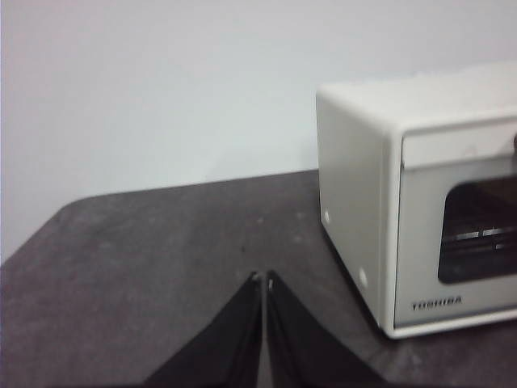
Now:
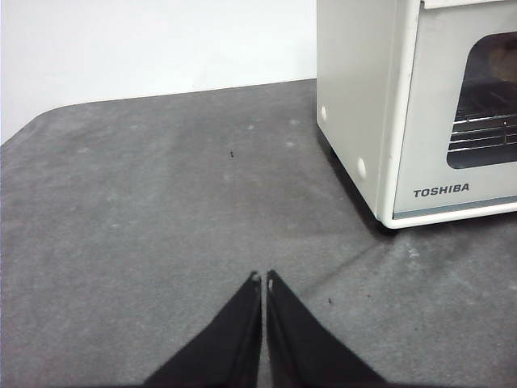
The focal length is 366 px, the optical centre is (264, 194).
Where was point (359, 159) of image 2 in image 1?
[361, 270]
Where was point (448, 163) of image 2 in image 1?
[440, 281]
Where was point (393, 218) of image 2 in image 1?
[395, 329]
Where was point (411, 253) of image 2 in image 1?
[414, 360]
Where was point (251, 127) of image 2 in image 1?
[261, 220]
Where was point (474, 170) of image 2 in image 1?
[464, 285]
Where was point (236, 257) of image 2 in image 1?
hidden
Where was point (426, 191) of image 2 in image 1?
[423, 304]
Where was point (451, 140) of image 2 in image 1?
[440, 261]
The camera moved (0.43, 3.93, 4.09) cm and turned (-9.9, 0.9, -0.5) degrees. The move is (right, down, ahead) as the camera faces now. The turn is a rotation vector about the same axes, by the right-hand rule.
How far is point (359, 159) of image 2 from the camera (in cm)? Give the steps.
In image 1: (361, 270)
Lens distortion: small
With the camera's turn undone = (361, 270) rotated by (9.9, -0.9, 0.5) degrees = (353, 206)
Shift in y = 206 - 159 = 47 px
Pixels from centre = 206 - 194 = 12 px
Depth = (focal length · move down - pixels from centre · move ahead) / shift = (366 · 3.93 - 12 · 4.09) / 47 = (1438.38 - 49.08) / 47 = 1389.3 / 47 = 29.6 cm
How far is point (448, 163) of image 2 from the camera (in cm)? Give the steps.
In image 1: (440, 281)
Lens distortion: small
With the camera's turn undone = (440, 281) rotated by (9.9, -0.9, 0.5) degrees = (428, 217)
Shift in y = 217 - 163 = 54 px
Pixels from centre = 217 - 194 = 23 px
Depth = (focal length · move down - pixels from centre · move ahead) / shift = (366 · 3.93 - 23 · 4.09) / 54 = (1438.38 - 94.07) / 54 = 1344.31 / 54 = 24.9 cm
